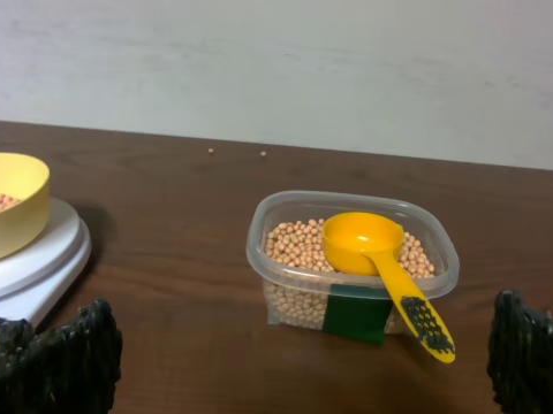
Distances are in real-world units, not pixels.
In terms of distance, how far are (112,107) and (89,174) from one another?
0.149 m

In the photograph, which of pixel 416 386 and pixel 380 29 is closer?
pixel 416 386

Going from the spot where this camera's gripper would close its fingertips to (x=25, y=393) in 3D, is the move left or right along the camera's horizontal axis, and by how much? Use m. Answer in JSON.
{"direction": "left", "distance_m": 0.050}

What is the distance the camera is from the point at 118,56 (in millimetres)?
556

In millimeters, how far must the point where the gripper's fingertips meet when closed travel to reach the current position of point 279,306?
194

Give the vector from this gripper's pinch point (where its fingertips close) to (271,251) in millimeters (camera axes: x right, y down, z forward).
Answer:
(-9, 2, 211)

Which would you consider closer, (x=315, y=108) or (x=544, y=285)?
(x=544, y=285)

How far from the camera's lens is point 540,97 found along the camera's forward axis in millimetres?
558

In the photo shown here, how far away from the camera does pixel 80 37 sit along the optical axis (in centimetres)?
54.4

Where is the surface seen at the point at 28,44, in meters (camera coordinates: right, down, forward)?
(-0.356, -0.235, 0.553)

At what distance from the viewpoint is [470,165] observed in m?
0.609

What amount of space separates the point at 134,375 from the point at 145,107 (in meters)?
0.443

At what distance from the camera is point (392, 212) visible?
33.7 centimetres

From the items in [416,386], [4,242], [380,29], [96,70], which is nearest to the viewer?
[416,386]

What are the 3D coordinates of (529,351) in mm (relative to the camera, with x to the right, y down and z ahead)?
(51, 29, 72)

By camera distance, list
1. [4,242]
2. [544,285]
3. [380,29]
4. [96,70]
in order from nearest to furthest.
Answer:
[4,242], [544,285], [380,29], [96,70]

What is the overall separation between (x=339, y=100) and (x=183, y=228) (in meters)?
0.320

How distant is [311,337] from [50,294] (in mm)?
203

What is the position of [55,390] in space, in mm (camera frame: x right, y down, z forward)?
(-44, 37, 77)

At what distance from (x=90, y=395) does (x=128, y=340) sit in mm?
217

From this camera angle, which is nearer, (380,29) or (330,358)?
(330,358)

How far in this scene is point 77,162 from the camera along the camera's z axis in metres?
0.524

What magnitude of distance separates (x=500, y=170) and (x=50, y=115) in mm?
735

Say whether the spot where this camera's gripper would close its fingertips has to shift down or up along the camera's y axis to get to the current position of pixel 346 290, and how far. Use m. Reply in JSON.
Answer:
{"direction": "down", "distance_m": 0.022}

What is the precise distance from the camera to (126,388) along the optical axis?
0.254 meters

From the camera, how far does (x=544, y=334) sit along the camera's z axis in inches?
2.77

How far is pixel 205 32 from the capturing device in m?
0.534
